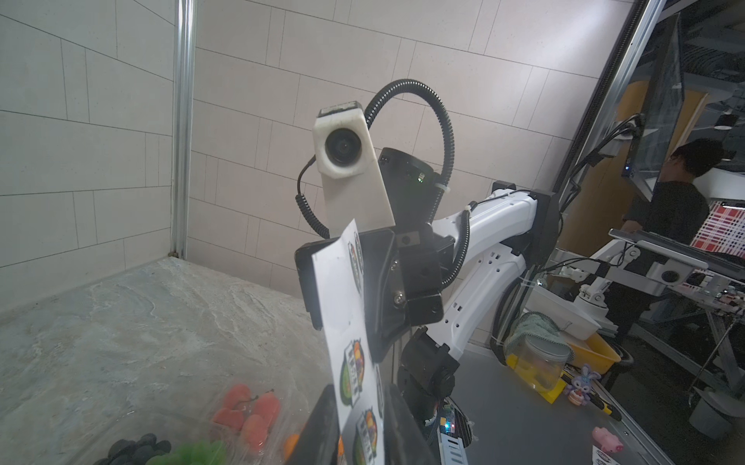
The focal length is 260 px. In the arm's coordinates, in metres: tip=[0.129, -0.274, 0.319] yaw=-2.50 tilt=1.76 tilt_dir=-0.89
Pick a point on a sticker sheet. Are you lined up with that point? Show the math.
Sticker sheet: at (337, 262)
Where the gripper would land if lowered vertically: below the image
Gap right in the image ≈ -0.018 m
Gap up in the image ≈ 0.000 m
Image right, in the arm's axes = (cos(yaw), sin(yaw)) = (cos(-2.50), sin(-2.50)) = (-0.801, -0.598)
Image up, in the arm's axes = (-sin(yaw), cos(yaw)) = (0.598, -0.801)
Move = gap right · image right + gap up · image up = -0.018 · (-0.801, -0.598) + 0.000 · (0.598, -0.801) = (0.014, 0.011) m
Goal = tip + move = (0.129, -0.274) + (0.014, 0.011) = (0.143, -0.263) m
Distance to move = √(0.014² + 0.011²) = 0.018 m
Lined up (within 0.02 m)? 0.018 < 0.02, so yes
